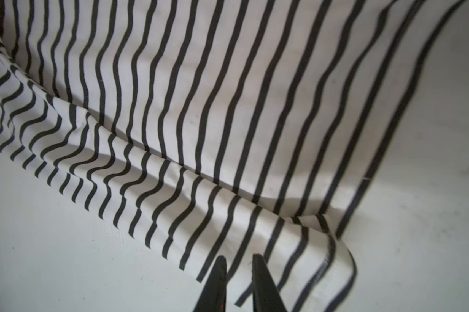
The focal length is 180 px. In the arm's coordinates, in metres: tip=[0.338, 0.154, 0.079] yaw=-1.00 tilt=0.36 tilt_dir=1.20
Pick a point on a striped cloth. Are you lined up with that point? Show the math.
Striped cloth: at (209, 119)
Where the gripper would land: (251, 215)
Error right in the picture ≈ -0.037 m
Error up in the picture ≈ 0.070 m
Picture right, in the arm's axes = (cos(yaw), sin(yaw)) = (cos(-1.00), sin(-1.00)) = (0.540, -0.841)
Picture up, in the arm's axes = (-sin(yaw), cos(yaw)) = (0.841, 0.540)
Move = error right × picture right + error up × picture up = -0.037 × (0.540, -0.841) + 0.070 × (0.841, 0.540) = (0.039, 0.069) m
New position = tip + move = (0.338, 0.154) + (0.039, 0.069) = (0.377, 0.223) m
Length of the move = √(0.039² + 0.069²) = 0.079 m
Lined up (within 0.02 m)? 0.079 ≥ 0.02, so no
